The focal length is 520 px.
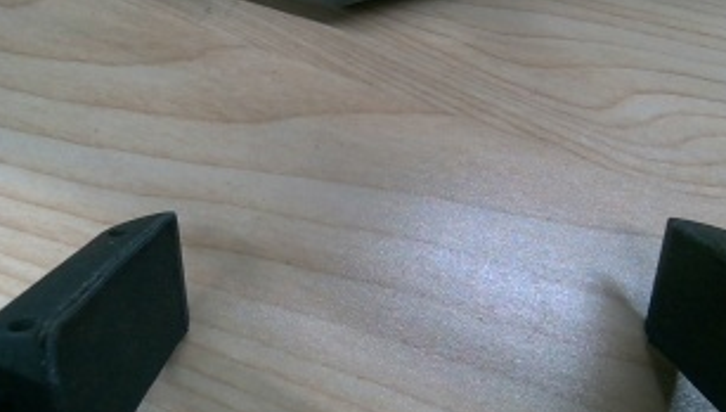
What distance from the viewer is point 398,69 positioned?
13.1 cm

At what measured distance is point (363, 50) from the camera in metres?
0.133

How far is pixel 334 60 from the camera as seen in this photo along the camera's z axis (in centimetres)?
13.2

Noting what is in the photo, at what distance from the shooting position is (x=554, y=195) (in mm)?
113

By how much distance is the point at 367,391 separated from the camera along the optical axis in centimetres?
9.2

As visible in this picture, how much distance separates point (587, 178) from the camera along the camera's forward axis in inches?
4.53

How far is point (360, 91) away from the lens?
12.7 centimetres
